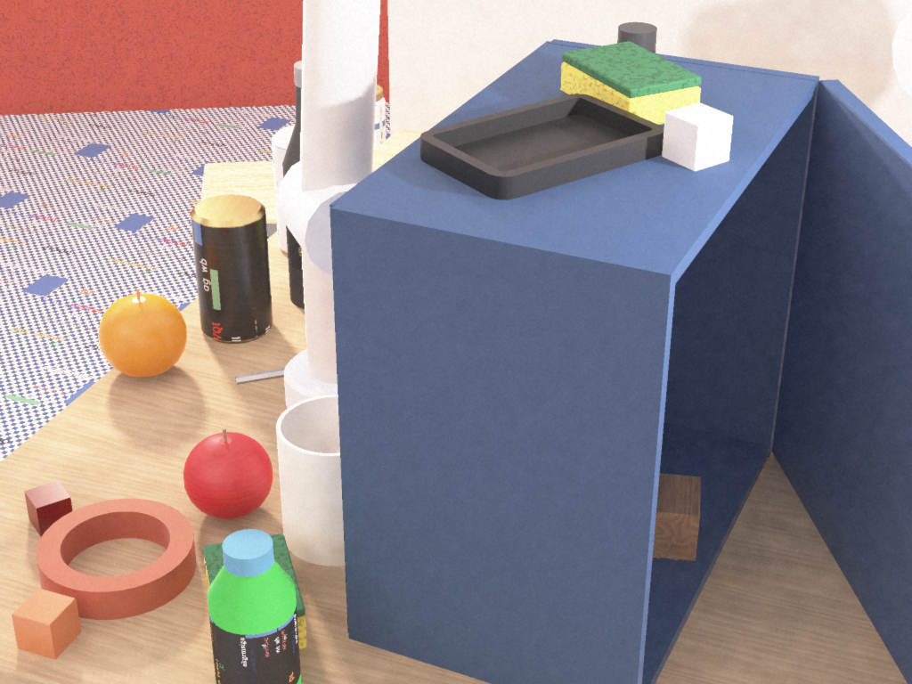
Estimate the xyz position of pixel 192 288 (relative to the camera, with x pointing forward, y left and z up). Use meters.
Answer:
(3.411, 0.610, 0.125)

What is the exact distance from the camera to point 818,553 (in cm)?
106.6

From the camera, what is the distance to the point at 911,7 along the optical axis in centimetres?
151.7

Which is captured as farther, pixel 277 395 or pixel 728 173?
pixel 277 395

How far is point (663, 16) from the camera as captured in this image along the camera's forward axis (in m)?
1.620

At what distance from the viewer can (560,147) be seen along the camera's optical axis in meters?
0.906

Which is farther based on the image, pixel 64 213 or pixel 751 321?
pixel 64 213

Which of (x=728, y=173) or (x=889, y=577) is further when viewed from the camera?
(x=889, y=577)

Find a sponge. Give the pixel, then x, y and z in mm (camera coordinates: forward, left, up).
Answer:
[630,79], at (941, -111, 168)

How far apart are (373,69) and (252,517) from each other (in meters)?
0.346

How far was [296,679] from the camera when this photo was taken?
0.921 meters

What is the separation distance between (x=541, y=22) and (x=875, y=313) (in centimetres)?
81.7

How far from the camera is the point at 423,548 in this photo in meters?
0.917

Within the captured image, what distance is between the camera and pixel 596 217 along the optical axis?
0.821 m

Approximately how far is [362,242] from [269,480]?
0.313m

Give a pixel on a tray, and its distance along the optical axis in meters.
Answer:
[541, 145], 0.908 meters

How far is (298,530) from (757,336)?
14.95 inches

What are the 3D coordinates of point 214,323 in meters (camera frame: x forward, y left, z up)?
(1.325, 0.218, 0.016)

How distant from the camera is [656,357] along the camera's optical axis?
30.85 inches
